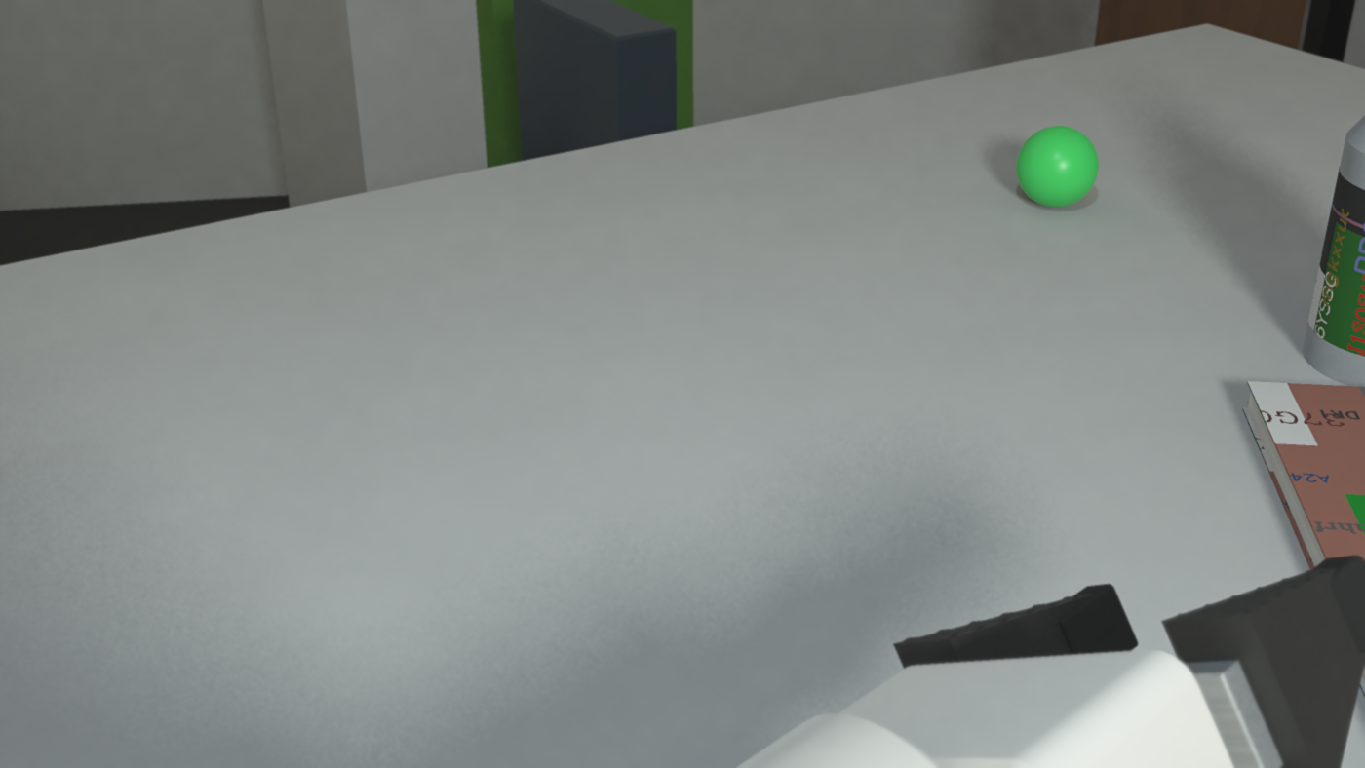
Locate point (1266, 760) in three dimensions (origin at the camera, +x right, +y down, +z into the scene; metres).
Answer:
(0.108, 0.070, 0.285)

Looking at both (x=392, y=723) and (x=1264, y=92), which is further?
(x=1264, y=92)

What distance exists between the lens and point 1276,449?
0.578m

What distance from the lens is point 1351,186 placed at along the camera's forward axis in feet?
2.046

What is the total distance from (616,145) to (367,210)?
0.165 meters

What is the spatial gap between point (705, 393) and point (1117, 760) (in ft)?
1.268

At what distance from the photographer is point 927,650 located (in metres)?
0.358

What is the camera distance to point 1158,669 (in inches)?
11.16

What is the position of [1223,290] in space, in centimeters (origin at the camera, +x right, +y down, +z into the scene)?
(25.6, -4.4, 73.3)

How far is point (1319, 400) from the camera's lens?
0.610 metres

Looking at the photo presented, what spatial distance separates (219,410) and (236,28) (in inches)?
108.07

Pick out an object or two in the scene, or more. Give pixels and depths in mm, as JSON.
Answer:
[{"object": "ball", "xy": [1057, 166], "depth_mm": 802}]

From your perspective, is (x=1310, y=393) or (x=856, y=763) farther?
(x=1310, y=393)

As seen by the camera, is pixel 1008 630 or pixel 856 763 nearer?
pixel 856 763

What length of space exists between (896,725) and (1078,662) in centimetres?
3.9

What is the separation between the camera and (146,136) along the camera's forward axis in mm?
3254

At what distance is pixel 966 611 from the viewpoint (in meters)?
0.511

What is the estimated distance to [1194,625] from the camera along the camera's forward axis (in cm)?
29.2
